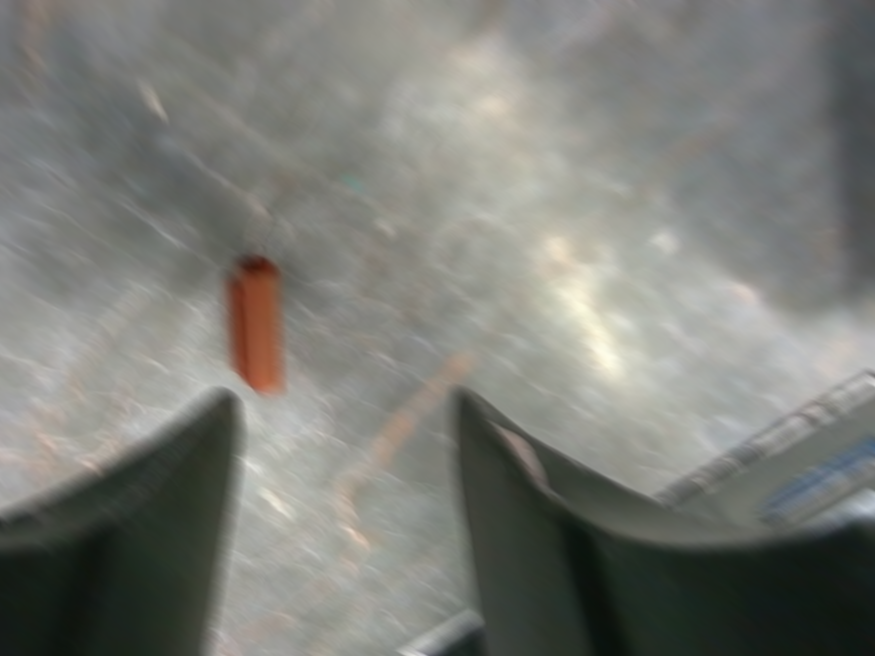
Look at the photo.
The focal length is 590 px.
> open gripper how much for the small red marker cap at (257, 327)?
0.016 m
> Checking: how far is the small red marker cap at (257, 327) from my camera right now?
0.175 m
